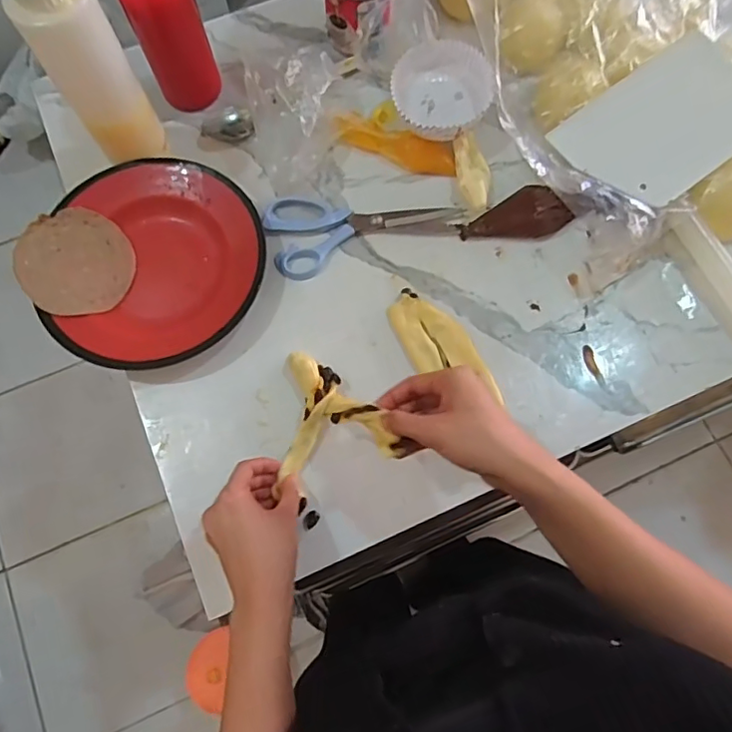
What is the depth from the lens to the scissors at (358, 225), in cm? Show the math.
Edge pixels: (268, 207), (461, 217)
Physical size parallel to the image plane ≈ 19.0 cm
Size in the image = √((461 − 268)² + (217 − 207)²) = 193 px
Focal length ≈ 560 px
Depth = focal length × physical size / size in the image = 560 × 19.0 / 193 = 55.1 cm
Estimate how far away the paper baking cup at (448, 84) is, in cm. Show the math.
Edge pixels: (390, 90), (495, 90)
Physical size parallel to the image plane ≈ 10.6 cm
Size in the image = 495 − 390 = 105 px
Depth = focal length × physical size / size in the image = 560 × 10.6 / 105 = 56.5 cm
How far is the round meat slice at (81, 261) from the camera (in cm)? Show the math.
Edge pixels: (12, 261), (136, 261)
Physical size parallel to the image plane ≈ 11.8 cm
Size in the image = 136 − 12 = 124 px
Depth = focal length × physical size / size in the image = 560 × 11.8 / 124 = 53.3 cm
